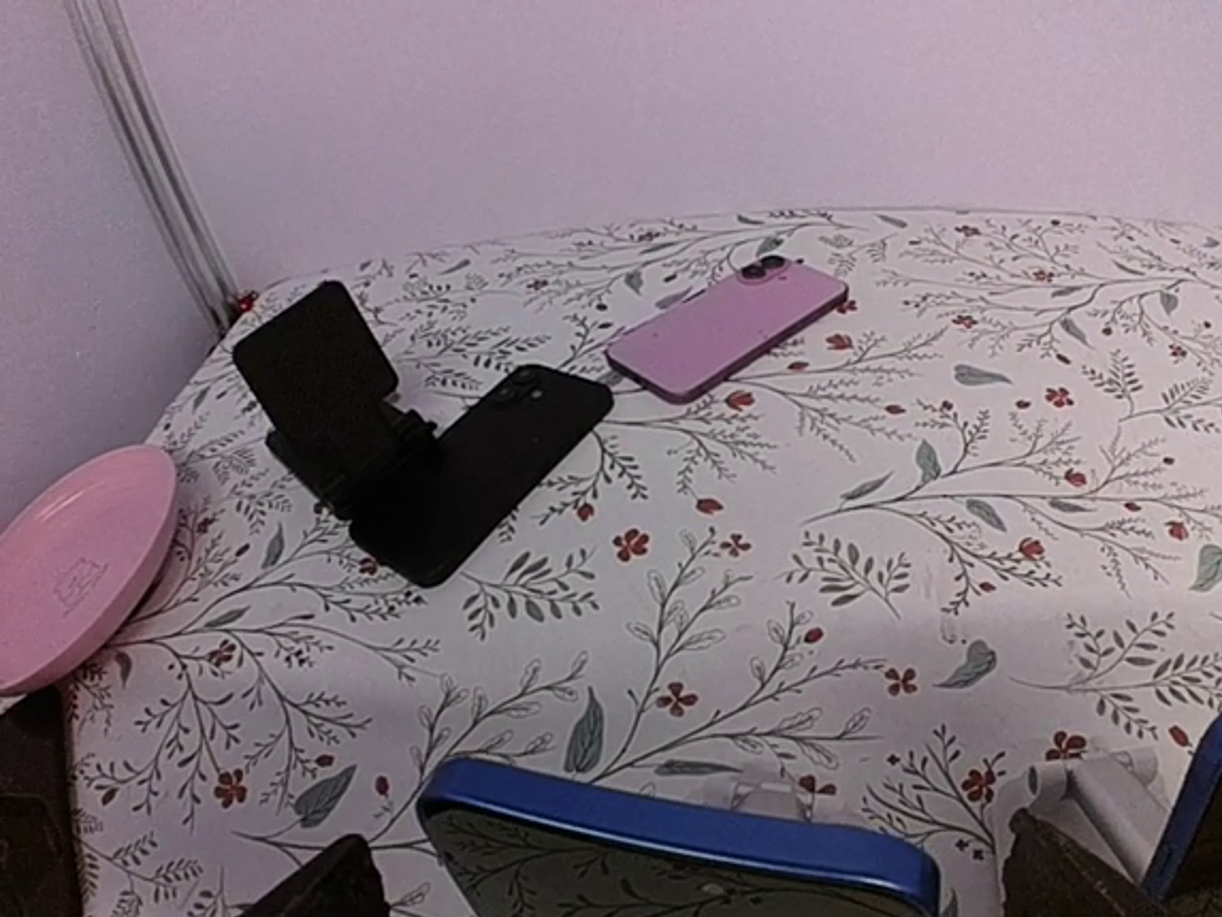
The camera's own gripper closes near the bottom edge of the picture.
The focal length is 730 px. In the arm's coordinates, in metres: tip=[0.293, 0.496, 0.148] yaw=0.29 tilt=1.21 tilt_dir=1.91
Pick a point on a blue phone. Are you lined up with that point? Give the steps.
Blue phone: at (632, 907)
Spot straight below the gripper: (694, 879)
Offset right in the picture ~ -0.007 m
Offset up in the picture ~ -0.006 m
Picture right, in the arm's axes = (cos(yaw), sin(yaw)) = (cos(0.29), sin(0.29)) = (0.958, 0.286)
Picture up, in the arm's axes = (-sin(yaw), cos(yaw)) = (-0.286, 0.958)
Move = offset right * picture right + offset up * picture up = -0.007 * (0.958, 0.286) + (-0.006) * (-0.286, 0.958) = (-0.005, -0.008) m
New position = tip + move = (0.293, 0.496) + (-0.005, -0.008) = (0.288, 0.488) m
Distance to move = sqrt((-0.005)**2 + (-0.008)**2) = 0.009 m
Lined up (within 0.02 m)? 0.009 < 0.02, so yes
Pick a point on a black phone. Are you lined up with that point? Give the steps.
Black phone: at (433, 512)
Spot straight below the gripper: (694, 879)
Offset right in the picture ~ -0.139 m
Offset up in the picture ~ 0.208 m
Picture right, in the arm's axes = (cos(yaw), sin(yaw)) = (cos(0.29), sin(0.29)) = (0.958, 0.286)
Picture up, in the arm's axes = (-sin(yaw), cos(yaw)) = (-0.286, 0.958)
Move = offset right * picture right + offset up * picture up = -0.139 * (0.958, 0.286) + 0.208 * (-0.286, 0.958) = (-0.193, 0.160) m
New position = tip + move = (0.293, 0.496) + (-0.193, 0.160) = (0.100, 0.656) m
Distance to move = sqrt((-0.193)**2 + 0.160**2) = 0.251 m
Lined up (within 0.02 m)? 0.251 >= 0.02, so no
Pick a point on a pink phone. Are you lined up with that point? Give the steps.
Pink phone: at (679, 352)
Spot straight below the gripper: (694, 879)
Offset right in the picture ~ -0.018 m
Offset up in the picture ~ 0.309 m
Picture right, in the arm's axes = (cos(yaw), sin(yaw)) = (cos(0.29), sin(0.29)) = (0.958, 0.286)
Picture up, in the arm's axes = (-sin(yaw), cos(yaw)) = (-0.286, 0.958)
Move = offset right * picture right + offset up * picture up = -0.018 * (0.958, 0.286) + 0.309 * (-0.286, 0.958) = (-0.106, 0.291) m
New position = tip + move = (0.293, 0.496) + (-0.106, 0.291) = (0.187, 0.787) m
Distance to move = sqrt((-0.106)**2 + 0.291**2) = 0.310 m
Lined up (within 0.02 m)? 0.310 >= 0.02, so no
